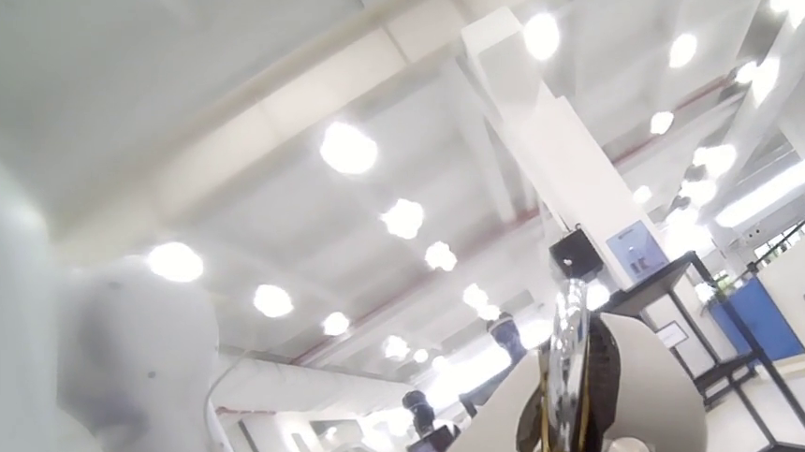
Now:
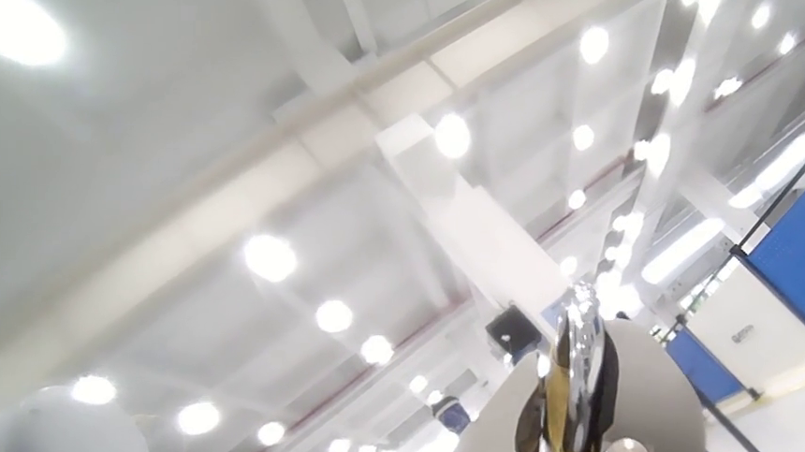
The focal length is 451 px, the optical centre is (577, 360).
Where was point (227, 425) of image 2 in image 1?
[297, 311]
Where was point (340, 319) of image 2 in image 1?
[410, 220]
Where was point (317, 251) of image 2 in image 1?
[393, 148]
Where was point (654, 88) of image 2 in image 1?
[771, 3]
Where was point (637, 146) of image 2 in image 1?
[742, 68]
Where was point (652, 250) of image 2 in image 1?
[736, 189]
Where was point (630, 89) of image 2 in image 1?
[743, 1]
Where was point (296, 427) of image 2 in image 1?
[358, 321]
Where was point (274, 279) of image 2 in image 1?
[349, 173]
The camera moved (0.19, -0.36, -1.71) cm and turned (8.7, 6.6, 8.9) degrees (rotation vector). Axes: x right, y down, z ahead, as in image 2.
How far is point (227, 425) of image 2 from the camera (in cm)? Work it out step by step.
Match in image 1: (297, 311)
Lens distortion: too large to triangulate
Estimated depth: about 416.9 cm
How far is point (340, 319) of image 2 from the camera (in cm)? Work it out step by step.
Match in image 1: (410, 220)
Lens distortion: small
Without the rotation = (410, 220) rotated by (-8.7, -6.6, -8.9) degrees = (339, 318)
Disparity in x = 339 - 340 = -1 px, too small to triangulate
Estimated depth: about 415.6 cm
